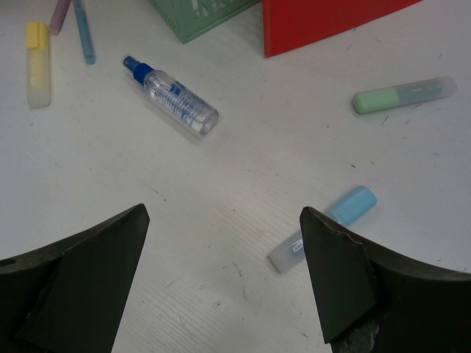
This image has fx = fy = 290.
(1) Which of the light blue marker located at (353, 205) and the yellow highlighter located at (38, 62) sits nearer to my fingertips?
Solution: the light blue marker
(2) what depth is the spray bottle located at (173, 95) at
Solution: 0.303 m
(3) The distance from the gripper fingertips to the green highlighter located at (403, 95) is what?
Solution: 0.274 m
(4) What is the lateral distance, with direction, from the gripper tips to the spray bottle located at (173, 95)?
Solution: left by 0.061 m
